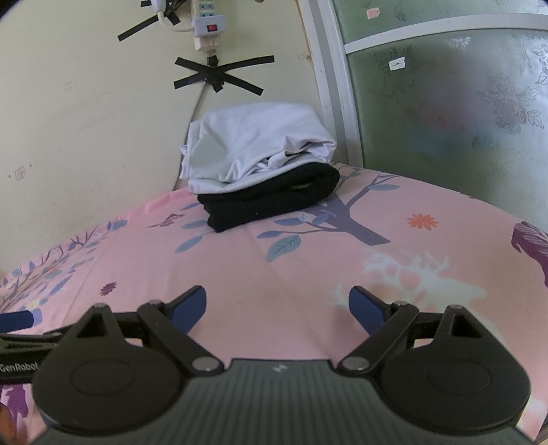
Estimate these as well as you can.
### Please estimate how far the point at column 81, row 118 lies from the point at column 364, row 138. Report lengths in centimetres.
61.9 centimetres

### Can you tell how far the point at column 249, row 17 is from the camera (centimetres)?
44.2 centimetres

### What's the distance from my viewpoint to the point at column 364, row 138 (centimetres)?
53.0 centimetres

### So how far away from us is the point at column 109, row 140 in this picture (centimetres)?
42.4 centimetres

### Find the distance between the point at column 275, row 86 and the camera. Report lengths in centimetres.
52.9 centimetres

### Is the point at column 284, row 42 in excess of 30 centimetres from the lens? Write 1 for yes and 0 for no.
1

